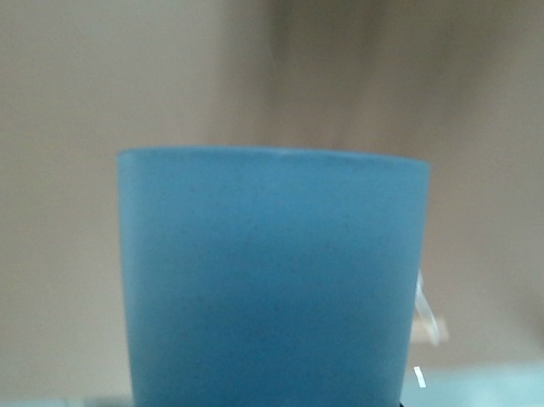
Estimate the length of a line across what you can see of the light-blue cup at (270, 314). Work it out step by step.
True size ≈ 9.2 cm
Opposite edges: (126, 314), (411, 314)
Apparent size = 411 - 126 = 285 px
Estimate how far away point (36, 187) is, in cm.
41.0
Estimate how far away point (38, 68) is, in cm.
34.3
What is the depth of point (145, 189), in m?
0.112
